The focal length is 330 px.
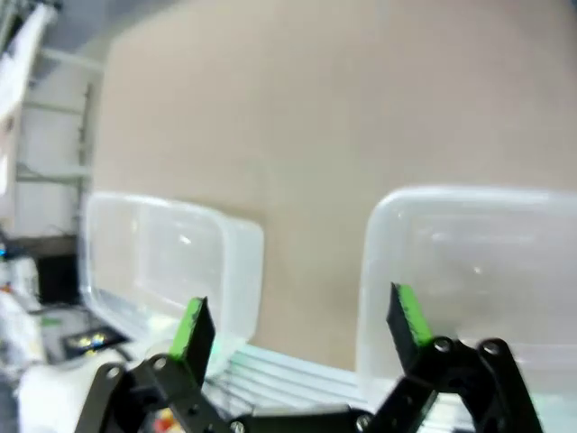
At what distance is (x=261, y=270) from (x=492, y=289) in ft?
0.947

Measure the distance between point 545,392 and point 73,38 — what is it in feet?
13.511

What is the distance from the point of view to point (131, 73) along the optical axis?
1.948 feet

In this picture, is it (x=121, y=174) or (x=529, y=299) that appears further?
(x=121, y=174)

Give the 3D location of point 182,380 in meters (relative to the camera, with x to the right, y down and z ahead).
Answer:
(-0.032, 0.046, 0.086)

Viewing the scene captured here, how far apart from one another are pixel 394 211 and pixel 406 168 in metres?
0.050

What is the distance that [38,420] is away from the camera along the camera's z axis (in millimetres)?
351

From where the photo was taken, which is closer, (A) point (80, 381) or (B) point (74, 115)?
(A) point (80, 381)

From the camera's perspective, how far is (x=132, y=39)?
1.977 ft

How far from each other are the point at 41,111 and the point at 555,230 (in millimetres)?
3265

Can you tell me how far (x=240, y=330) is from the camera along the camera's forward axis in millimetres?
433

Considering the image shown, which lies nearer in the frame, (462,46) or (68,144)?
(462,46)

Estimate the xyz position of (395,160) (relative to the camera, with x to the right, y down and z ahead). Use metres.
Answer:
(0.119, -0.071, 0.349)

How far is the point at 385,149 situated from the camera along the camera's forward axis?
13.91 inches

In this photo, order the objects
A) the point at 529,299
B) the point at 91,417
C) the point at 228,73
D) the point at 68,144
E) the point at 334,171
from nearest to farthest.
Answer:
the point at 91,417 < the point at 529,299 < the point at 334,171 < the point at 228,73 < the point at 68,144

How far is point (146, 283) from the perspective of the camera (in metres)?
0.561

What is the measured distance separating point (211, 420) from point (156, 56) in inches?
25.93

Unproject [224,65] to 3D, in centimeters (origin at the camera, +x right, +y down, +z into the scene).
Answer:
(-10.0, -24.7, 46.4)

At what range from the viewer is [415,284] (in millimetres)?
340

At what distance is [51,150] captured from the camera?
7.372ft

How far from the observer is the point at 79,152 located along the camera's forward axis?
7.476 feet

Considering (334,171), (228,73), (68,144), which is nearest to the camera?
(334,171)

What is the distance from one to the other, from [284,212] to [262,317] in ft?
0.484
